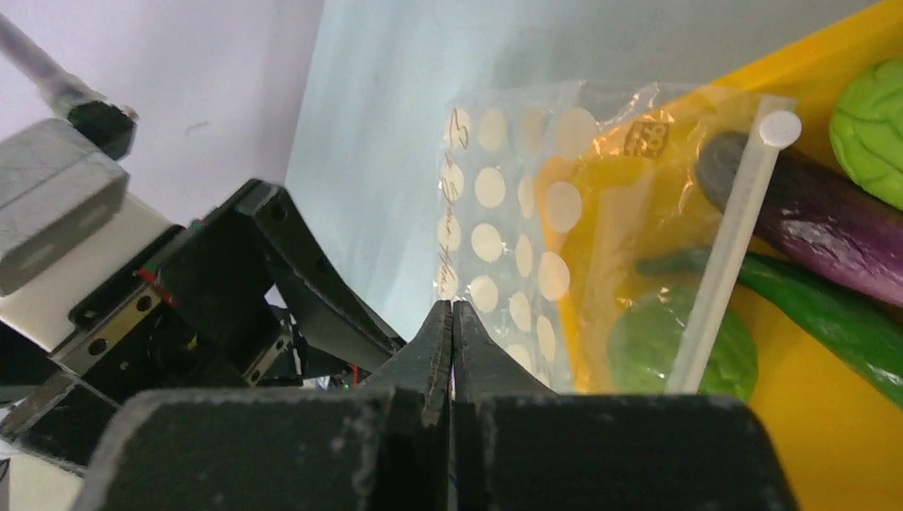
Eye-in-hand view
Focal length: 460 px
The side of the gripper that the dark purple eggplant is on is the right.
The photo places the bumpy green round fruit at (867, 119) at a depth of 17.7 centimeters.
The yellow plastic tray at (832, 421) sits 21.4 centimeters from the gripper's fingertips.
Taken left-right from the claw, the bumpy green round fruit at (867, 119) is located 16.1 centimeters to the right.
